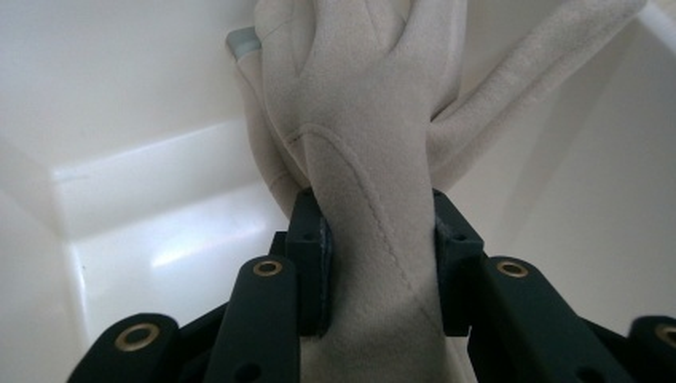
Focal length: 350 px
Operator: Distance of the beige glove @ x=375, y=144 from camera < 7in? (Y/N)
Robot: Y.
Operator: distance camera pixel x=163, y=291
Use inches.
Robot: 7.6in.
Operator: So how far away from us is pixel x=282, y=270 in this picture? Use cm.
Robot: 7.1cm.
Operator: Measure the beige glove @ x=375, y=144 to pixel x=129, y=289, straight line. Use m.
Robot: 0.176m.
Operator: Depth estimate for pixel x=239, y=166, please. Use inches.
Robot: 8.8in.
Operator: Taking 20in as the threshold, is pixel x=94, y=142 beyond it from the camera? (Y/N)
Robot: N.
